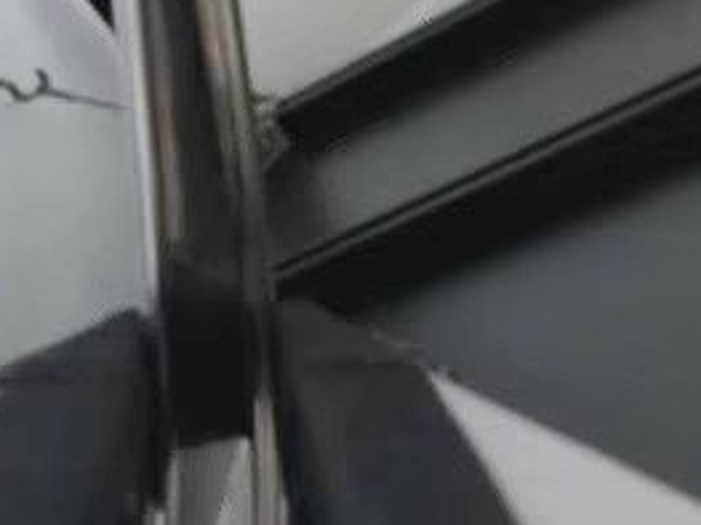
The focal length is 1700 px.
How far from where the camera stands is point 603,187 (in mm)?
682

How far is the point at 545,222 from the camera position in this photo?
2.262 feet

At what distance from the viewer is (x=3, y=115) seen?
0.81 metres

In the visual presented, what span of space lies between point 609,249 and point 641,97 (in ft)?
0.25

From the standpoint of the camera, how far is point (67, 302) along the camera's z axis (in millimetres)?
800

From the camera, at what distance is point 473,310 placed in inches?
26.53

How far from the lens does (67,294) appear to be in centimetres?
80.2

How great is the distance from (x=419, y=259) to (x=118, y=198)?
0.20 metres

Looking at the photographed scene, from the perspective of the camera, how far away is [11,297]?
0.77 m

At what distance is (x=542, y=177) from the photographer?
702mm

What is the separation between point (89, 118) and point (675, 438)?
1.373ft

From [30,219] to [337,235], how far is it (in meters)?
0.15

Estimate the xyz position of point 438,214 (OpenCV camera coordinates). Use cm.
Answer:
(3.7, -2.0, 72.5)

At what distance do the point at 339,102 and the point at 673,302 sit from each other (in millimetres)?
338

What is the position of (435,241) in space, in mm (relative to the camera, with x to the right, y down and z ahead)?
(36, -9, 731)

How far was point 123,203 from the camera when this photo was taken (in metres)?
0.86

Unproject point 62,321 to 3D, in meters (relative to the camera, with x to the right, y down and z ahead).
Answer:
(-0.135, 0.028, 0.791)
